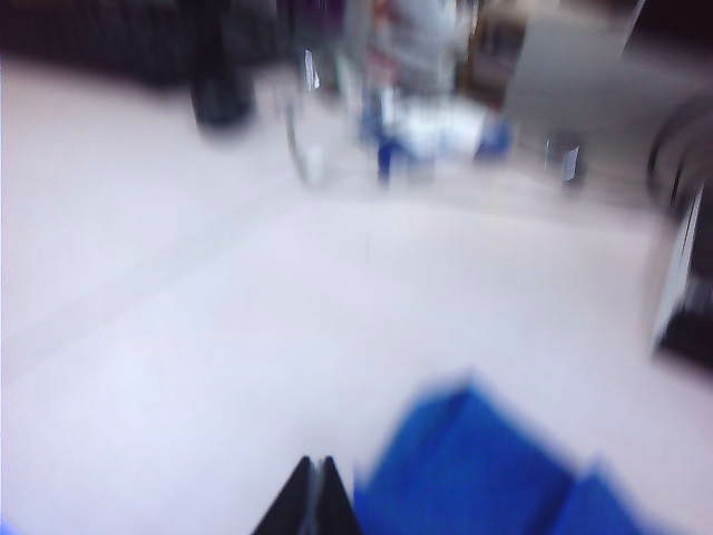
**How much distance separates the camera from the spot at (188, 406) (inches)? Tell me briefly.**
Seen from the camera, the spot at (188, 406) lies at a depth of 10.9 inches.

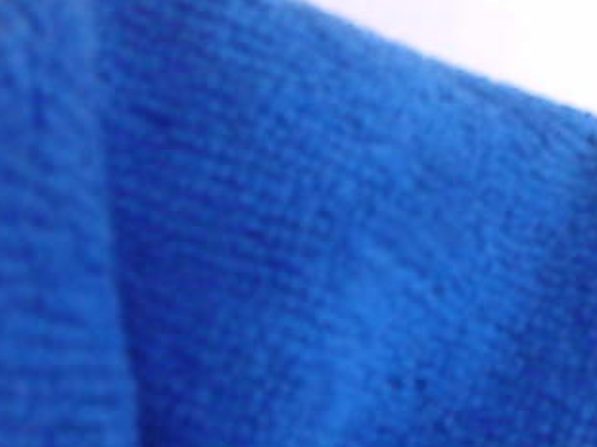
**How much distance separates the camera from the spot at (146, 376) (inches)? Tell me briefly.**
Seen from the camera, the spot at (146, 376) lies at a depth of 3.0 inches.

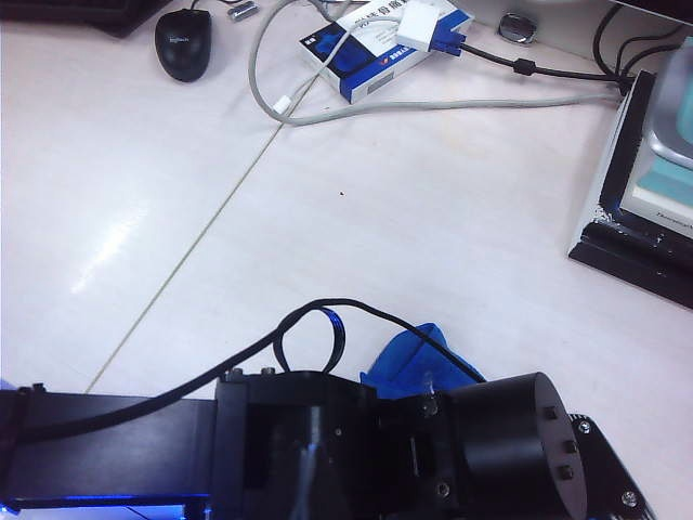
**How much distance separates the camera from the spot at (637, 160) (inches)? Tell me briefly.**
Seen from the camera, the spot at (637, 160) lies at a depth of 17.5 inches.

